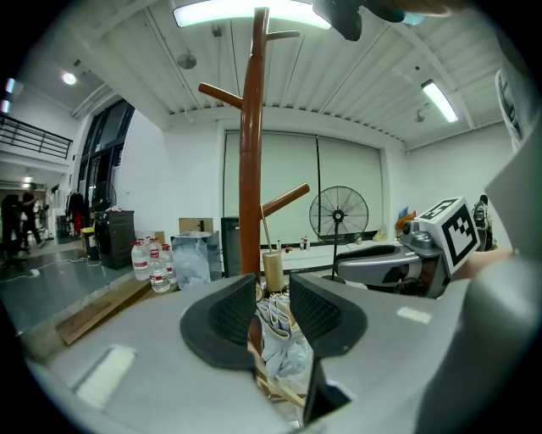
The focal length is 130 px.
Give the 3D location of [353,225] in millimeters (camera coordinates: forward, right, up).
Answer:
(1516, 1056, -139)

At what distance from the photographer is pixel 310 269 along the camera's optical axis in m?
2.035

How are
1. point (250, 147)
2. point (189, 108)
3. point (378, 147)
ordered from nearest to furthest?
point (250, 147) < point (189, 108) < point (378, 147)

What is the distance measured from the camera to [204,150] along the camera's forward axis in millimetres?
1790

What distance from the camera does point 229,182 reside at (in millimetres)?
2046

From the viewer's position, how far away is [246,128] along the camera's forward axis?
0.152 m

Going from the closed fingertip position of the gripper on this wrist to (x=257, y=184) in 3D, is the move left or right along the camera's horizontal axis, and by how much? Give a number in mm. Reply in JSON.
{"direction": "left", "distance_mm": 30}

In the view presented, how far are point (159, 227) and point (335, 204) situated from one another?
2.782 m

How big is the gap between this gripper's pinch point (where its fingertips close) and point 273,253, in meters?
0.076

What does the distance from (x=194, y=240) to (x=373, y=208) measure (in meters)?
3.350

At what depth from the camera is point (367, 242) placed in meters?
2.301

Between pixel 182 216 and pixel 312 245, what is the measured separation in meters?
2.293

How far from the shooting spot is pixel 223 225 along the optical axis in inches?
48.89

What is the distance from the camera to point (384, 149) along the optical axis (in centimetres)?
218.0

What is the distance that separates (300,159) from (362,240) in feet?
7.043

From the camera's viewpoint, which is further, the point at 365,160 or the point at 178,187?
the point at 365,160

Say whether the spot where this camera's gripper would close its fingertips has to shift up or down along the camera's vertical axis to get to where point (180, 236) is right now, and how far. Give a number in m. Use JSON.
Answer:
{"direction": "down", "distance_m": 0.211}

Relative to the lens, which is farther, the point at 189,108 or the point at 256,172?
the point at 189,108

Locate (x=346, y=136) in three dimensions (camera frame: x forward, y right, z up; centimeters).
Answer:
(205.9, 143.6, 155.3)

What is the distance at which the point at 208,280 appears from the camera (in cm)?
139.5

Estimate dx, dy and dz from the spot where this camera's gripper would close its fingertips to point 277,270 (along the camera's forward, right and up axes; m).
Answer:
(0.072, -0.002, -0.030)

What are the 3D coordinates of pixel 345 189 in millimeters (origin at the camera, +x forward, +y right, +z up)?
(1517, 947, 338)

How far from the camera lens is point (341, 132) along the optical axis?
197.6cm

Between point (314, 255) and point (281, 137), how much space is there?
2.153 metres

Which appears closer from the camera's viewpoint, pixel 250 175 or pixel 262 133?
pixel 250 175

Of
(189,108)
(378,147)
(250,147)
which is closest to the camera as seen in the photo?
(250,147)

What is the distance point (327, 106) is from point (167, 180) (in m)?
2.961
